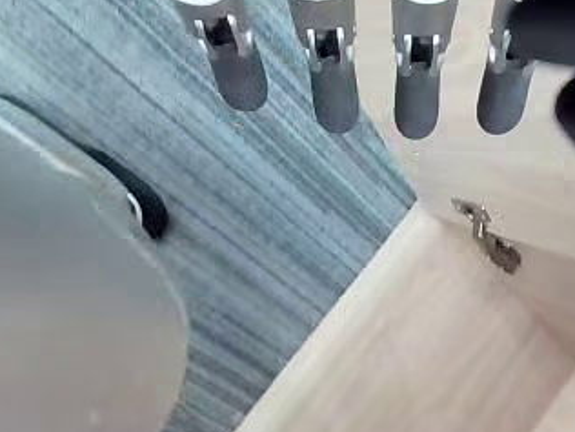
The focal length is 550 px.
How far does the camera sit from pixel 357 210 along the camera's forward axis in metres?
0.704

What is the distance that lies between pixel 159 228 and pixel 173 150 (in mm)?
85

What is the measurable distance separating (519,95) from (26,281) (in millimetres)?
122

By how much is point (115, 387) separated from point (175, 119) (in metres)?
0.526

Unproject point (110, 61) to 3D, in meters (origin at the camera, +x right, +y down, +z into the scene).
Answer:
(-0.167, -0.151, 0.596)

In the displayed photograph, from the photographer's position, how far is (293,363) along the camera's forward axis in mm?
694

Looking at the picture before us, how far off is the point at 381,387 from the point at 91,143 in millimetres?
415

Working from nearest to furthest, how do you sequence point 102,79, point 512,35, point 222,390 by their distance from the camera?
point 512,35 → point 102,79 → point 222,390

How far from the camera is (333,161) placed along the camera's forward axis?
685mm

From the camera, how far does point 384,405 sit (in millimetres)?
671

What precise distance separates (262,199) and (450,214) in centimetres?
21.9

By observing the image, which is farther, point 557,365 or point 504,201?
point 557,365

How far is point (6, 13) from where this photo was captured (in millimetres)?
566

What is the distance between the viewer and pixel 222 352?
2.234 feet

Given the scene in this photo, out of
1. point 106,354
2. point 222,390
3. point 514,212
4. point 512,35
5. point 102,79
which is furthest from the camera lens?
point 222,390

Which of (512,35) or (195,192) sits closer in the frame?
(512,35)

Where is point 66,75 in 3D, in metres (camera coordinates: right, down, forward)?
(-0.203, -0.133, 0.587)

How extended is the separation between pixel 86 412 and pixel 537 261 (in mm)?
498

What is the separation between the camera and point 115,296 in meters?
0.119

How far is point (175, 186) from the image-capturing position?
0.634 meters

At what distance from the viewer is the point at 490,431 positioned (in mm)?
727

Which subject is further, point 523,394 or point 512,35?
point 523,394

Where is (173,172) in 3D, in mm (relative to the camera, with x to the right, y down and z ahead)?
(-116, -46, 631)
